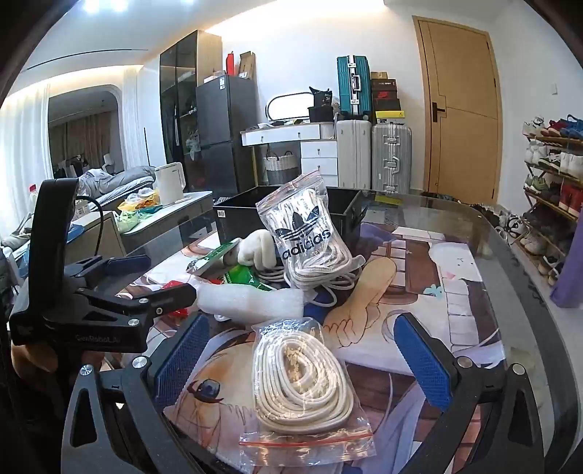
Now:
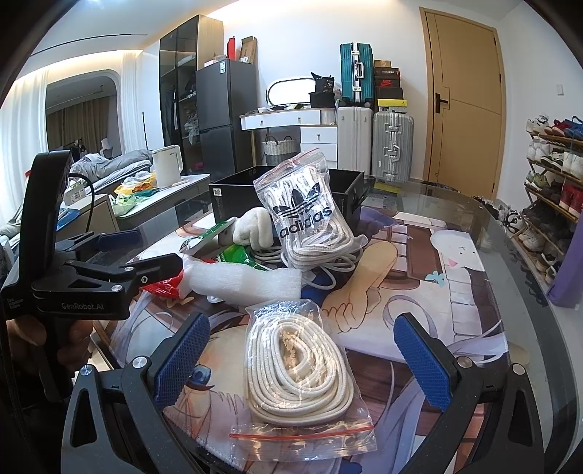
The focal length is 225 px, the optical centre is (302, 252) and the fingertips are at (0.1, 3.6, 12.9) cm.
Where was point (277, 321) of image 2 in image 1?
[281, 338]
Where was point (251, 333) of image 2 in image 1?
[257, 349]
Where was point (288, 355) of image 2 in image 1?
[292, 369]
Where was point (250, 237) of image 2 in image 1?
[254, 258]
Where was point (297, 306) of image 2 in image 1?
[300, 324]
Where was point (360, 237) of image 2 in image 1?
[358, 257]
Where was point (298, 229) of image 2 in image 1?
[299, 251]
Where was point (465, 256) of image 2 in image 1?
[463, 268]
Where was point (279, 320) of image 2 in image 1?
[283, 337]
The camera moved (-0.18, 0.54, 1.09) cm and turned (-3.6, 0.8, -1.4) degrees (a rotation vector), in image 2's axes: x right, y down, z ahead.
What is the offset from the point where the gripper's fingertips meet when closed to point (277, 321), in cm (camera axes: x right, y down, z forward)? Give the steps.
Match in image 1: (281, 338)
Lens distortion: small
Without the rotation = (281, 338) rotated by (3.6, -0.8, 1.4) degrees = (276, 322)
Parallax in x = 276 - 277 = -1 px, too small to triangulate
Estimated depth ≈ 14.0 cm
Right of the camera ≈ -1.6 cm
Down from the camera ≈ 4.5 cm
From the fingertips = (right, down, depth) - fingertips = (-1.6, 4.5, 14.0) - (0.1, 3.6, 12.9) = (-1.7, 0.9, 1.1) cm
Between the fingers? maybe
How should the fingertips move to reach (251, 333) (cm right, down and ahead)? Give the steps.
Match in image 1: (257, 349)
Lens distortion: small
Without the rotation = (257, 349) rotated by (3.6, -0.8, 1.4) degrees = (253, 332)
Parallax in x = 253 - 251 = 2 px, too small to triangulate
Estimated depth ≈ 13.7 cm
Right of the camera ≈ -3.3 cm
Down from the camera ≈ 5.2 cm
From the fingertips = (right, down, depth) - fingertips = (-3.3, 5.2, 13.7) - (0.1, 3.6, 12.9) = (-3.4, 1.6, 0.8) cm
Between the fingers? maybe
